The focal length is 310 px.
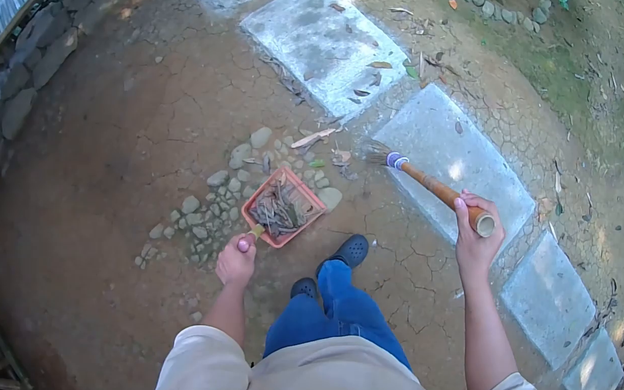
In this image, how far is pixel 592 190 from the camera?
144.6 centimetres

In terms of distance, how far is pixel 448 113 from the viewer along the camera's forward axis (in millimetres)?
1433

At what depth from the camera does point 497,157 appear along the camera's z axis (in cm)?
141.6

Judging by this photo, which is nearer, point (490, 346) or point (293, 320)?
point (490, 346)

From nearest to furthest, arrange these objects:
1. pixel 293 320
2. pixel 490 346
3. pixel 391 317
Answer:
pixel 490 346
pixel 293 320
pixel 391 317

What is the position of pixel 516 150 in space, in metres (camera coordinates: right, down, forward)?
(1.152, -0.257, 1.468)

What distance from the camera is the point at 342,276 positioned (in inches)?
46.41

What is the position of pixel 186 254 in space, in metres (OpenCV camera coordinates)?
(-0.592, 0.275, 1.366)

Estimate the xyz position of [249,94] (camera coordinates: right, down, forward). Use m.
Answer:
(-0.308, -0.490, 1.455)

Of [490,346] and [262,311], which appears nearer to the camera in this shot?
[490,346]

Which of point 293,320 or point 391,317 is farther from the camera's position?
point 391,317

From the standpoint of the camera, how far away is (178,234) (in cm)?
136.6

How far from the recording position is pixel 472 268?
39.9 centimetres

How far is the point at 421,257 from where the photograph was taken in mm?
1378

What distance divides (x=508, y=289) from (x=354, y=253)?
2.888 ft

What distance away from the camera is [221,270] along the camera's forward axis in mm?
636

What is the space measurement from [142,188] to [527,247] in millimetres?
2037

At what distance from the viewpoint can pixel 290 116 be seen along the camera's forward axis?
4.771 feet

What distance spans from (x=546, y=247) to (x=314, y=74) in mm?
1588

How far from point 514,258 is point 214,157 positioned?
160.6 centimetres

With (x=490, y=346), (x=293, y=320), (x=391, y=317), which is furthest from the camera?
(x=391, y=317)

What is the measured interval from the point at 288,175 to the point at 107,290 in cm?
114.9

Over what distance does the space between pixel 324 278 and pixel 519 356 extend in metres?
1.282
